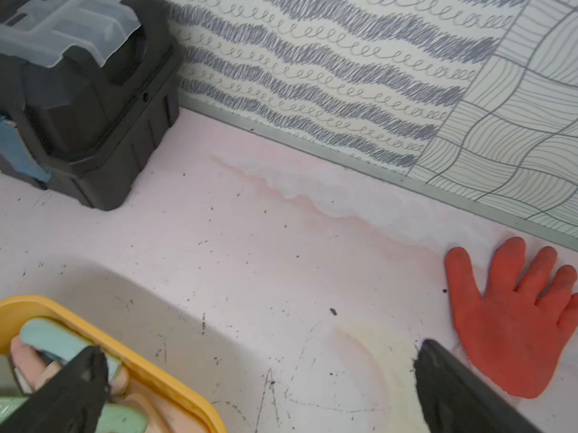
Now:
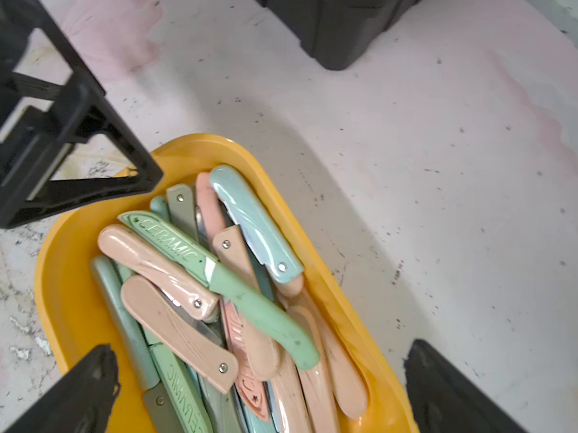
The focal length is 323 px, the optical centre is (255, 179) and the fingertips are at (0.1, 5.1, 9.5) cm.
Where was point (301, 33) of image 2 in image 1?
[77, 197]
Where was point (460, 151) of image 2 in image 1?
[216, 221]
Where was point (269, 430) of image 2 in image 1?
out of view
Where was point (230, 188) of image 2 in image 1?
[42, 335]
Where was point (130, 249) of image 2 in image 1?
out of view
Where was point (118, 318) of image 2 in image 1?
out of view
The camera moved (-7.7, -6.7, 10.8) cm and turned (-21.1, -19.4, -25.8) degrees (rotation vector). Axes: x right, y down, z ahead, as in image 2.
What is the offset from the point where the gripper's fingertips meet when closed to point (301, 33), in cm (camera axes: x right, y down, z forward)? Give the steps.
In image 1: (77, 197)
Lens distortion: small
Without the rotation = (77, 197) rotated by (21.1, 19.4, 25.8) degrees = (226, 27)
Shift in x = 226 - 301 = -75 px
Pixels from centre = 226 - 255 = -29 px
Depth = (focal length * move right - pixels from centre * move ahead) / shift = (323 * (-7.7) - (-29) * 10.8) / (-75) = (-2487.1 - (-313.2)) / (-75) = -2173.9 / (-75) = 29.0 cm
Right of the camera: about 4.2 cm
Down from the camera: about -12.2 cm
Offset = (right, down, depth) - fingertips = (4.2, -12.2, 29.0) - (0.1, 5.1, 9.5) = (4.1, -17.3, 19.5) cm
Between the fingers? no
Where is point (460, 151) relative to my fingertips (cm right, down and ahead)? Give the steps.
In image 1: (216, 221)
Lens distortion: small
Without the rotation = (216, 221) rotated by (21.1, 19.4, 25.8) degrees = (337, 106)
Shift in x = 337 - 460 = -123 px
Pixels from centre = 337 - 255 = 82 px
Depth = (focal length * move right - pixels from centre * move ahead) / shift = (323 * (-7.7) - 82 * 10.8) / (-123) = (-2487.1 - 885.6) / (-123) = -3372.7 / (-123) = 27.4 cm
Right of the camera: about 17.5 cm
Down from the camera: about -2.2 cm
Offset = (right, down, depth) - fingertips = (17.5, -2.2, 27.4) - (0.1, 5.1, 9.5) = (17.4, -7.3, 17.9) cm
Between the fingers? no
